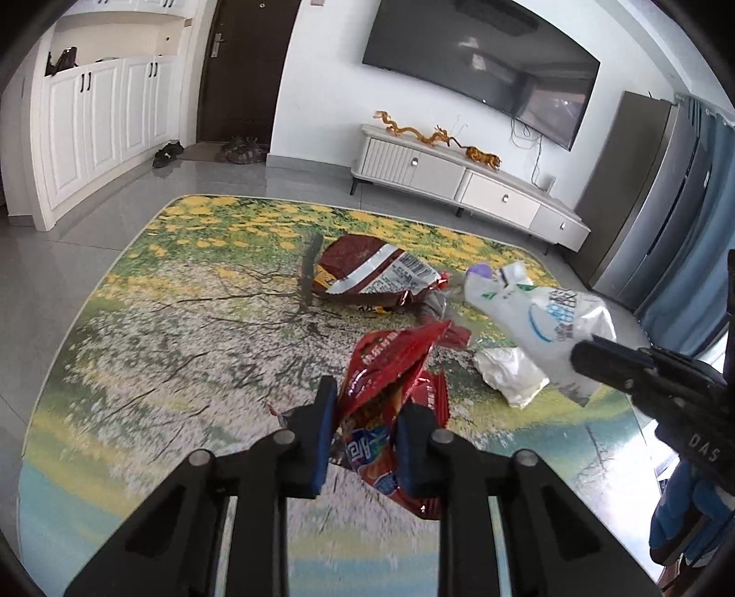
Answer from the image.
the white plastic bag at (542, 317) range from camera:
143 millimetres
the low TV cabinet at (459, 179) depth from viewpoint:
1480 millimetres
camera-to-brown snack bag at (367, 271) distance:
223 millimetres
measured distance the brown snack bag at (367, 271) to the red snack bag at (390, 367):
130 millimetres
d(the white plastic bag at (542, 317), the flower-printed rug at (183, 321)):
243 millimetres
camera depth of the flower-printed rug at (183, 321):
181 millimetres
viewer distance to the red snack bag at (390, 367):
105 millimetres
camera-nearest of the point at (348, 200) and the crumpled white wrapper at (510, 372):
The crumpled white wrapper at (510, 372)
